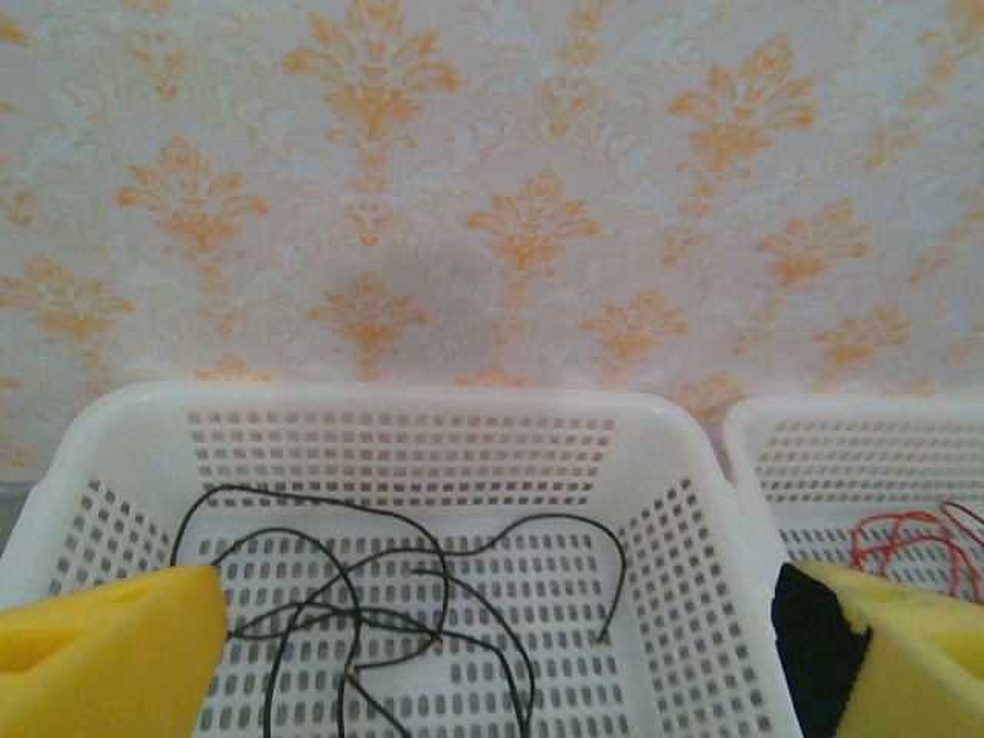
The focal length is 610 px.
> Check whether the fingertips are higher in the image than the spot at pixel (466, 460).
No.
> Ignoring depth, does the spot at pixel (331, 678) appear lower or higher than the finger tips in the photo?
The spot at pixel (331, 678) is lower in the photo.
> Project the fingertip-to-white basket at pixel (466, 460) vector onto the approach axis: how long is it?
Around 24.7 centimeters to go.
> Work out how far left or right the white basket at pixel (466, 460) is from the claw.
Just about 1.6 centimeters to the left.
